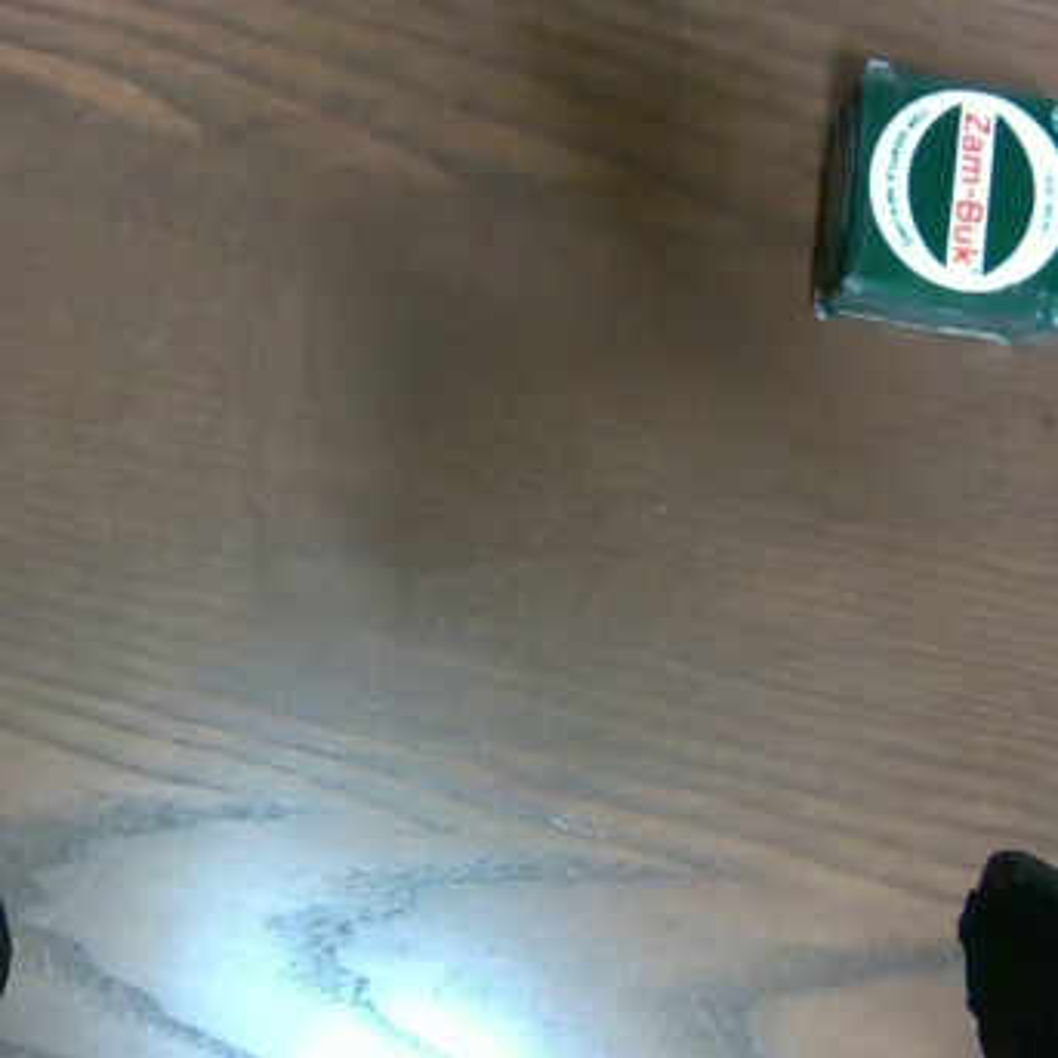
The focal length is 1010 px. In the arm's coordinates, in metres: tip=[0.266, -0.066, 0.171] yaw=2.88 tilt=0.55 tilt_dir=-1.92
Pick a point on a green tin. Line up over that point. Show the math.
Green tin: at (951, 174)
Going straight down, the gripper lands at: (435, 739)
Error right in the picture: about 0.134 m
Error up in the picture: about 0.153 m
Picture right, in the arm's axes = (cos(yaw), sin(yaw)) = (cos(2.88), sin(2.88)) = (-0.966, 0.259)
Picture up, in the arm's axes = (-sin(yaw), cos(yaw)) = (-0.259, -0.966)
Move = error right * picture right + error up * picture up = 0.134 * (-0.966, 0.259) + 0.153 * (-0.259, -0.966) = (-0.169, -0.113) m
New position = tip + move = (0.266, -0.066) + (-0.169, -0.113) = (0.097, -0.179) m
Length of the move = sqrt((-0.169)^2 + (-0.113)^2) = 0.203 m
Already lined up (within 0.02 m)? 0.203 >= 0.02, so no
